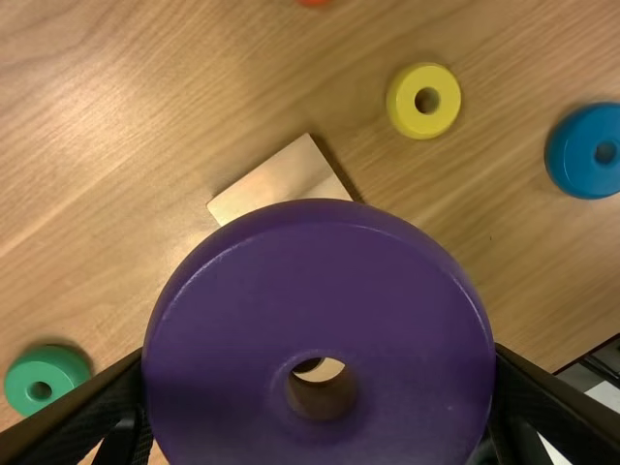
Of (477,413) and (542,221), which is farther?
(542,221)

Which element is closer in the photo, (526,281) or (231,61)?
(231,61)

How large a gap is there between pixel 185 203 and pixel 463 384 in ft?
0.773

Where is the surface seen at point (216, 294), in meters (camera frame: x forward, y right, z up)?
(0.071, -0.018, -0.012)

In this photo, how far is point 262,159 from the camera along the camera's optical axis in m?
0.267

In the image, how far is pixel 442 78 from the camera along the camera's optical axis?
24.2 centimetres

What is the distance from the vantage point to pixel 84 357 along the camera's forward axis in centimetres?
29.6

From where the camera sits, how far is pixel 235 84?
254mm

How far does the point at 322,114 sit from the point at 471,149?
11.2 cm

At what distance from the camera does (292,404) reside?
80 millimetres

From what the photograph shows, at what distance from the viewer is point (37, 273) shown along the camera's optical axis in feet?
0.909

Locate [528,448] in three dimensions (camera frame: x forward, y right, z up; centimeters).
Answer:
(7.1, 4.1, -4.1)

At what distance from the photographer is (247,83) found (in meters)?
0.254

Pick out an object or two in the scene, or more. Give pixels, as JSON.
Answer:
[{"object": "purple ring", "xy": [387, 290]}]

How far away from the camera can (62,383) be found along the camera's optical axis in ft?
0.910

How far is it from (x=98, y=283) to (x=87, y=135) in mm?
108

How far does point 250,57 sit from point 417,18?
114 mm
